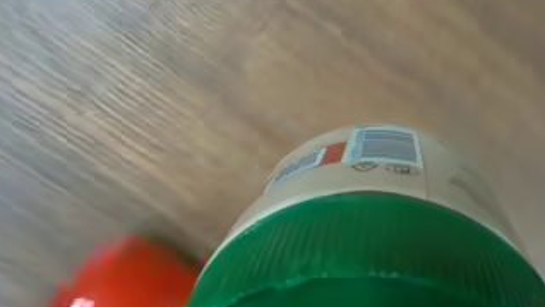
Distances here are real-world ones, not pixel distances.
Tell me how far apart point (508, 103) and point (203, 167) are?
5.67 inches

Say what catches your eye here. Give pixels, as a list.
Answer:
- small barcode (386, 148)

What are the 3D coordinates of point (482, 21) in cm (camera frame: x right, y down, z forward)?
(9.8, -6.2, 24.6)

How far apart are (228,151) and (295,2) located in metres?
0.07

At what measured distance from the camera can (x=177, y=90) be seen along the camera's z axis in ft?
0.81

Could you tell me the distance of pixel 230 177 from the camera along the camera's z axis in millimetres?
251

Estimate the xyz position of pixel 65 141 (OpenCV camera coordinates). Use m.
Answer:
(-0.084, -0.005, 0.247)

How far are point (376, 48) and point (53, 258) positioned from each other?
0.540 ft

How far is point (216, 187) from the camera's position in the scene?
25.1cm

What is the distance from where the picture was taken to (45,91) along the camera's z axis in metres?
0.24

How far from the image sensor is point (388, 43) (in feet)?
0.81

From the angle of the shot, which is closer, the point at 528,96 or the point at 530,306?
the point at 530,306

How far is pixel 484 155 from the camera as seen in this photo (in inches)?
9.97

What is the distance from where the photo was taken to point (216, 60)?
245 mm

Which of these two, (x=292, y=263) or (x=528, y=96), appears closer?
(x=292, y=263)

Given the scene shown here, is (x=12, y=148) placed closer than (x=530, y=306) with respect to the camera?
No

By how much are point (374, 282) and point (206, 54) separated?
18.9cm

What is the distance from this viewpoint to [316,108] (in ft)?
0.82
